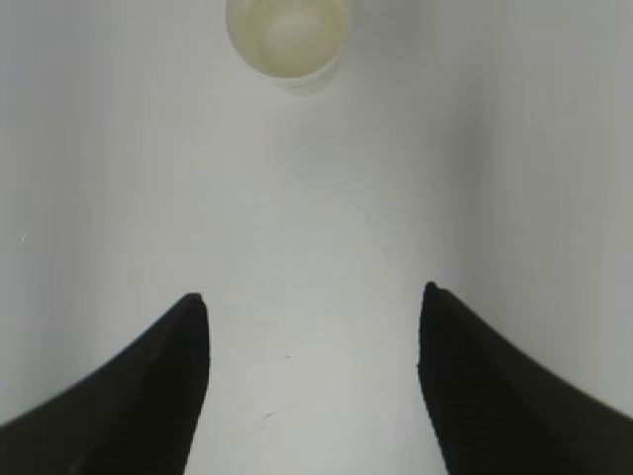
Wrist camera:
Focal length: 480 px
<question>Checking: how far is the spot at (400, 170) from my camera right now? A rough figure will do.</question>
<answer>0.36 m</answer>
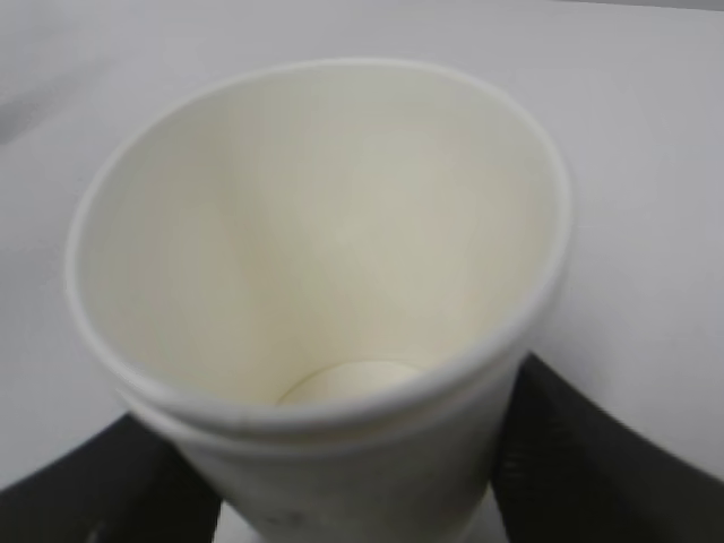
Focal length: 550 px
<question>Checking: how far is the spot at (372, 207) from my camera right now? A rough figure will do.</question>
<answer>0.12 m</answer>
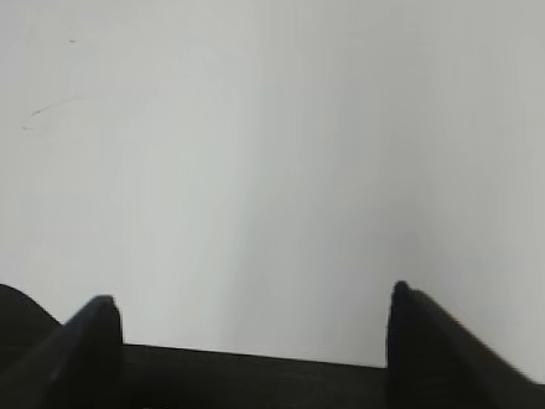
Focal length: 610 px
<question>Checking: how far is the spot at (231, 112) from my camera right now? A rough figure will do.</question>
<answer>0.34 m</answer>
